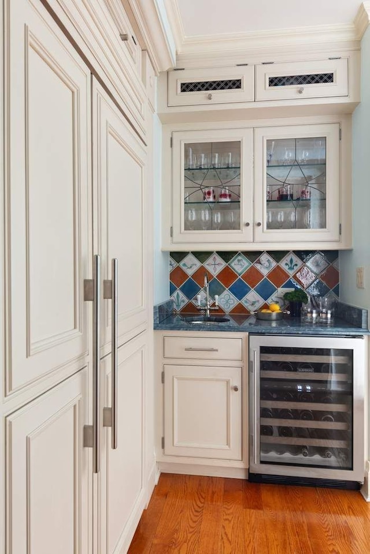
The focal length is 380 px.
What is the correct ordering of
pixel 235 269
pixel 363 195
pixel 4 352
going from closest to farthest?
pixel 4 352 → pixel 363 195 → pixel 235 269

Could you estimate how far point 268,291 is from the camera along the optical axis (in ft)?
8.97

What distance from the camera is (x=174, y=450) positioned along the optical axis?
2.22 meters

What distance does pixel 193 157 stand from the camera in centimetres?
254

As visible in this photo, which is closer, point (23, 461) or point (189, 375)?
point (23, 461)

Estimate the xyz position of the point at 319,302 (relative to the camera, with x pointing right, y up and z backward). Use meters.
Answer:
(0.91, -0.17, -2.54)

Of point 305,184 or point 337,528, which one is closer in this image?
point 337,528

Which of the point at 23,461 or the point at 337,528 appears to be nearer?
the point at 23,461

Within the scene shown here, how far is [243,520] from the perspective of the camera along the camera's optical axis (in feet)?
6.05

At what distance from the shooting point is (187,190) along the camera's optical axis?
255 centimetres

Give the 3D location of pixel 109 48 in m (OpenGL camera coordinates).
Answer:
(-0.26, 0.79, -1.30)

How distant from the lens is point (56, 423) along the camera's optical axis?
97cm

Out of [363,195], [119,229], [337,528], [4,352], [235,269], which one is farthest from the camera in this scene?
[235,269]

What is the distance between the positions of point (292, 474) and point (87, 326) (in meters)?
1.64

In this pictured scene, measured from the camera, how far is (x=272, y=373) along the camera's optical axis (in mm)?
2154

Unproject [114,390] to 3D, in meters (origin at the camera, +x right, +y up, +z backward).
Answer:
(-0.23, -0.38, -1.25)

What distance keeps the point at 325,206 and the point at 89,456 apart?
2008 mm

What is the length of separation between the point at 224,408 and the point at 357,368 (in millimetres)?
774

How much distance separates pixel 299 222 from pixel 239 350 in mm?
941

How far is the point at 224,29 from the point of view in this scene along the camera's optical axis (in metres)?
2.20

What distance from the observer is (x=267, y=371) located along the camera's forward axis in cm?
215

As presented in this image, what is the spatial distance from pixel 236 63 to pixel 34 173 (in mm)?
1928

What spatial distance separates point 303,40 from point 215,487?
2648 millimetres
